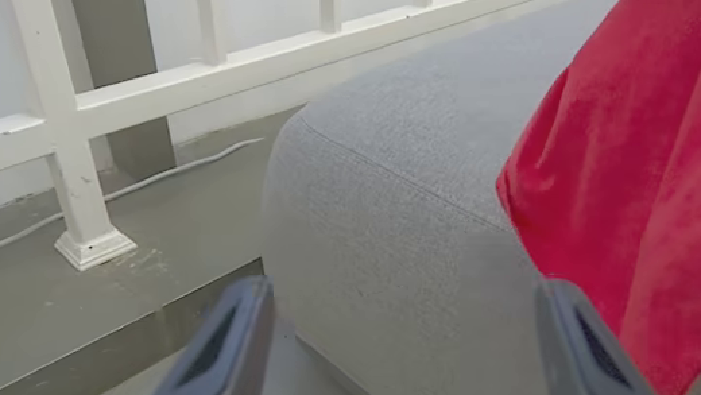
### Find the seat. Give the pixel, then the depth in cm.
(x=436, y=204), 47 cm

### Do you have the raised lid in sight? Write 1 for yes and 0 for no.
0

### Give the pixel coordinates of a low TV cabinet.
Not in frame.

